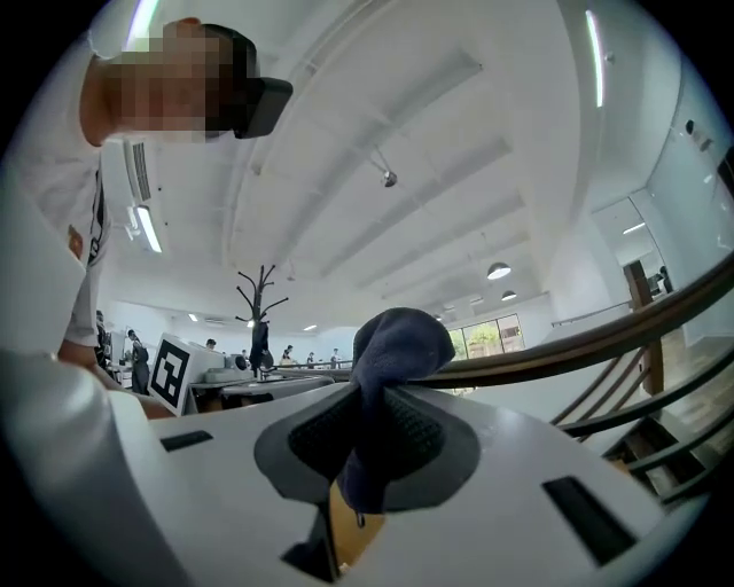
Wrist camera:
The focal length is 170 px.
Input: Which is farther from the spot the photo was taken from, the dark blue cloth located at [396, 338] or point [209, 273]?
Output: point [209, 273]
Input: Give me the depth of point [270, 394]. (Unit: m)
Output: approximately 0.125 meters
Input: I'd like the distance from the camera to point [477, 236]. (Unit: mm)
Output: approximately 4517 millimeters
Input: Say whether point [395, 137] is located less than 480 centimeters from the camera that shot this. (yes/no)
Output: yes
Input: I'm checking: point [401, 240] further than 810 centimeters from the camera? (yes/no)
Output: no
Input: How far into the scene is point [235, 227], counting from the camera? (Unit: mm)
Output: approximately 3105 millimeters
